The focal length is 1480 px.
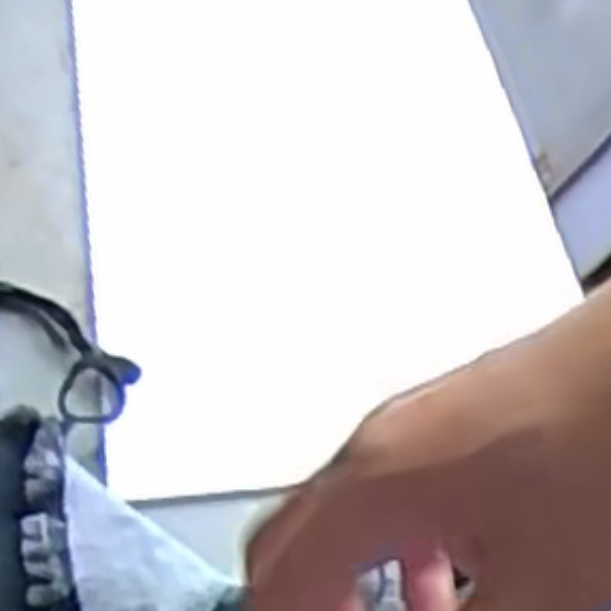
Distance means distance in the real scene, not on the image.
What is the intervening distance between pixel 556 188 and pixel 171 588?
4.212ft

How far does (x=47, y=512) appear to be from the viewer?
58.9 centimetres

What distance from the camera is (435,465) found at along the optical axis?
0.356 metres

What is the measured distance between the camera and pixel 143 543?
1.859 feet

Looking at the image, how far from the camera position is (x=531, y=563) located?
35.2 centimetres

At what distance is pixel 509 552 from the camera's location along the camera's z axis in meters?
0.353

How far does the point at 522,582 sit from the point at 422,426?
0.041 m

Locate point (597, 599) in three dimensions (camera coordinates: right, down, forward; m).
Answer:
(0.066, 0.066, 0.351)

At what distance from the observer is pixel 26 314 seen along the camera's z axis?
2.203 ft

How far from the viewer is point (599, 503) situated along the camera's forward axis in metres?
0.352

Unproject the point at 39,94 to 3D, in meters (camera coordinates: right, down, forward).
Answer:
(-0.141, -0.111, 0.775)

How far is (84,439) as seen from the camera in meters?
0.636

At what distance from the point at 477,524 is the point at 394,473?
0.88 inches

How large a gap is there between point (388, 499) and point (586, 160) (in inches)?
56.80

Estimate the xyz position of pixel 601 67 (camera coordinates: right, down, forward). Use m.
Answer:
(0.352, -0.284, 1.773)

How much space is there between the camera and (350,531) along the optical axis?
1.203 feet
